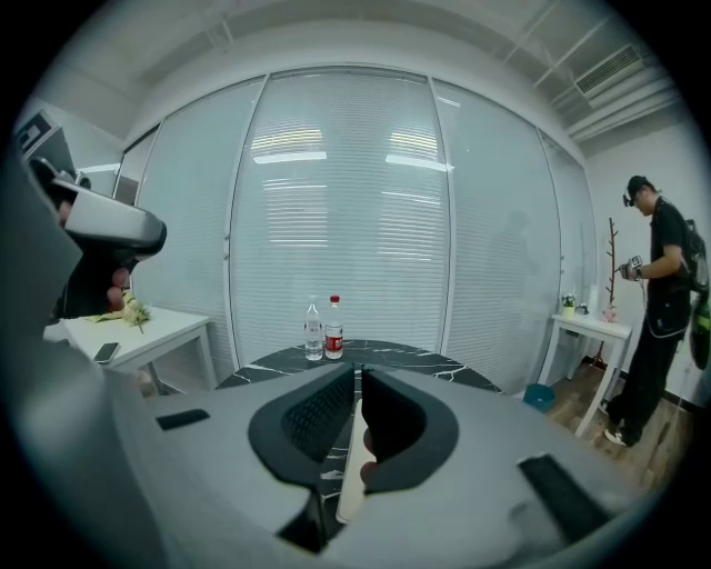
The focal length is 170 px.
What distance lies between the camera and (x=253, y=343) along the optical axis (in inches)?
29.72

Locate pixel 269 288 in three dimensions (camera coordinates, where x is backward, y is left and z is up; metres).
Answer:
(-0.736, 0.414, -0.034)

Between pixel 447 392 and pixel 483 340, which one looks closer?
pixel 447 392

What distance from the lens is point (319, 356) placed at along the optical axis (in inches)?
21.80

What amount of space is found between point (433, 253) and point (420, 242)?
8.4 centimetres

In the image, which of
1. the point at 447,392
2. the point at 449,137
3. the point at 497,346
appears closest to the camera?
the point at 447,392

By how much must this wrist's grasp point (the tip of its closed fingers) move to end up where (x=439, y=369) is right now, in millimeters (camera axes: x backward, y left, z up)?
(-384, -283, -244)

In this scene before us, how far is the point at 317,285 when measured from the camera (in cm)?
74.0

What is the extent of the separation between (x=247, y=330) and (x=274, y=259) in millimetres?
399

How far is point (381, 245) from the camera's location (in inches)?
28.72

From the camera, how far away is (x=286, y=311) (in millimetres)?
747

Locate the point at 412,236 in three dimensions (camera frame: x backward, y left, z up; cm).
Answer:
(-72.8, -25.4, 20.6)

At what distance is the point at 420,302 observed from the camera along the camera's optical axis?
2.489 feet

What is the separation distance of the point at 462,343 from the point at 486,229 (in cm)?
61.2

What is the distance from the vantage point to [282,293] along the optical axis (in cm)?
74.0

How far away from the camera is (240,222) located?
69.7cm

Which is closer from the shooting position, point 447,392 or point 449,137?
point 447,392

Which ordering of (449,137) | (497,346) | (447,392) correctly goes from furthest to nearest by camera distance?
(497,346) > (449,137) > (447,392)

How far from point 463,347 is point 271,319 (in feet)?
3.27

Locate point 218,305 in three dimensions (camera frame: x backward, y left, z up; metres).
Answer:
(-0.715, 0.717, -0.124)

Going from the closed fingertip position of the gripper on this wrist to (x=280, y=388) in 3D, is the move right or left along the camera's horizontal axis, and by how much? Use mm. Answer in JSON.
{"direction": "left", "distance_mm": 30}

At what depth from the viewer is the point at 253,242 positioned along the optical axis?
712 mm

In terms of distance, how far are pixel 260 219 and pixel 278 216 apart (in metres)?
0.09

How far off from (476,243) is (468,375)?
0.61 m

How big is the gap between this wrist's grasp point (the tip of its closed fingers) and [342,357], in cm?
51.9

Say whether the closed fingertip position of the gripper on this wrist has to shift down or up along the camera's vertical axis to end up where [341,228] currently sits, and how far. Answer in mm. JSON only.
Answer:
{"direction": "up", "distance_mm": 287}
